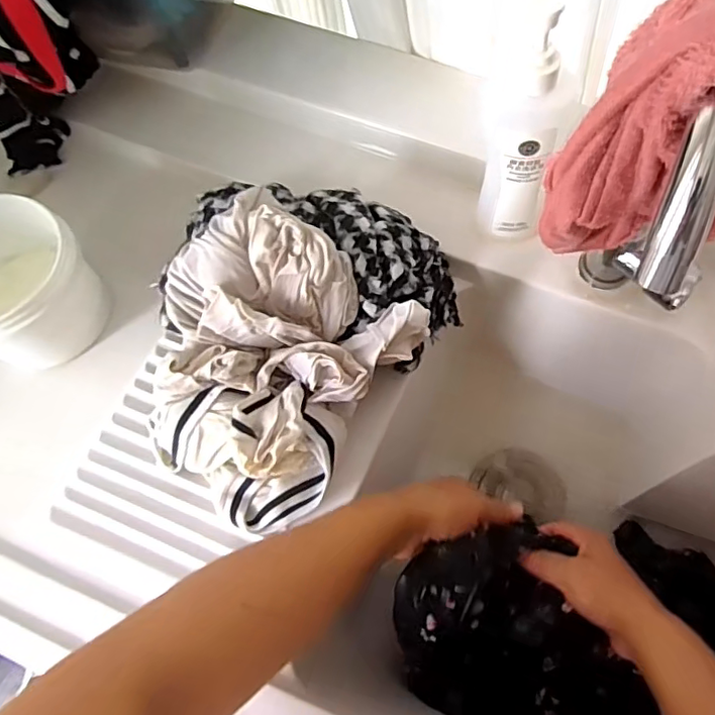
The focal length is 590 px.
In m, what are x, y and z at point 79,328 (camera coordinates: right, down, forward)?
(-0.230, -0.026, 0.543)

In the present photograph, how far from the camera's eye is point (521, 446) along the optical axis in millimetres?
630

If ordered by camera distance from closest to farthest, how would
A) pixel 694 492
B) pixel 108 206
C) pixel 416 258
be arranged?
1. pixel 416 258
2. pixel 694 492
3. pixel 108 206

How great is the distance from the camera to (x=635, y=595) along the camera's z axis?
0.398 m

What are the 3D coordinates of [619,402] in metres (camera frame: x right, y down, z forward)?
(0.258, 0.044, 0.540)

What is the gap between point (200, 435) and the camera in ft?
1.532

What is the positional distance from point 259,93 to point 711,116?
49.9 centimetres

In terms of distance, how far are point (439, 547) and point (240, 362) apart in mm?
208

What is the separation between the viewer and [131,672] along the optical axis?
310 mm

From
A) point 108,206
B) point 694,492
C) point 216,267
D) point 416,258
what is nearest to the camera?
point 216,267

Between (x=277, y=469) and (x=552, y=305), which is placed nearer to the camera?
(x=277, y=469)

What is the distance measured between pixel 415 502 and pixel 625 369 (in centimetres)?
24.3

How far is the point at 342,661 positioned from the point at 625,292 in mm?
413

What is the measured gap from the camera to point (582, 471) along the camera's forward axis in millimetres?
605

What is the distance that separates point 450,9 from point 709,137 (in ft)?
1.221

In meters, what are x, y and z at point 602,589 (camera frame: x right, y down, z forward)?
(0.180, 0.169, 0.408)

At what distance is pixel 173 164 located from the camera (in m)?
0.631

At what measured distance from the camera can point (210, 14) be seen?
0.611 metres

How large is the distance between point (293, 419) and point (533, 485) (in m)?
0.305

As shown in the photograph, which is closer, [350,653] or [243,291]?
[243,291]

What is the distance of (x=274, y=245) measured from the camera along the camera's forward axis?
42.7cm

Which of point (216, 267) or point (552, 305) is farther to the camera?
point (552, 305)

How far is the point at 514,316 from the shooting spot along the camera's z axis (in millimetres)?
552
